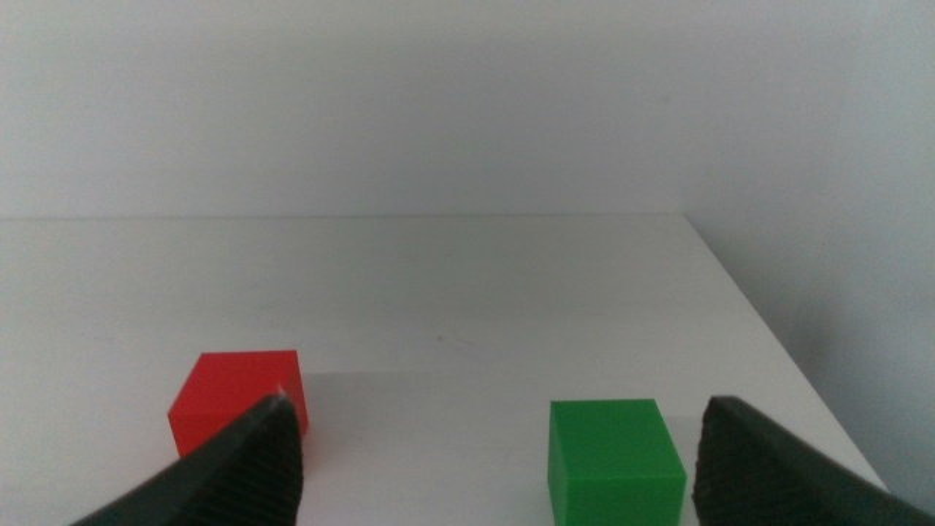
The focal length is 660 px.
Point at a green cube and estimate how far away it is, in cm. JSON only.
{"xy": [615, 465], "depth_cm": 27.4}
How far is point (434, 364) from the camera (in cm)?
43.3
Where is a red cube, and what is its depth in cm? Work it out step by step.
Location: (235, 377)
Endpoints: (171, 408), (302, 384)
Size in the image = √((302 - 171)² + (408 - 384)²) = 133 px
True size ≈ 6.4 cm
Distance from the camera = focal length · true size / size in the image = 660 · 6.4 / 133 = 31.8 cm
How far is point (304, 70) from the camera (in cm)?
59.3
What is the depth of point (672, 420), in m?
0.379
